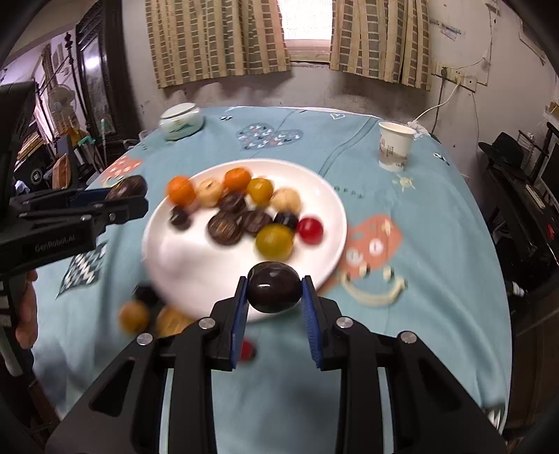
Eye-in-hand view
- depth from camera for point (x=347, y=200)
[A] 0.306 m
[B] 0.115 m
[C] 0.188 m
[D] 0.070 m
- A
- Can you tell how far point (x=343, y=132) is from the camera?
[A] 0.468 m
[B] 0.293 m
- A
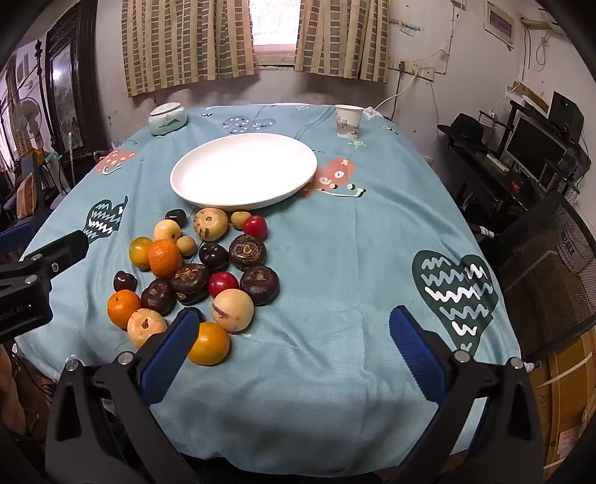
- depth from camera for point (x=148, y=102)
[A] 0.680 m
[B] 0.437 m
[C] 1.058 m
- C
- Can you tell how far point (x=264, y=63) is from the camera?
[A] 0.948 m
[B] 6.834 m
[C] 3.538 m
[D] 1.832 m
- A
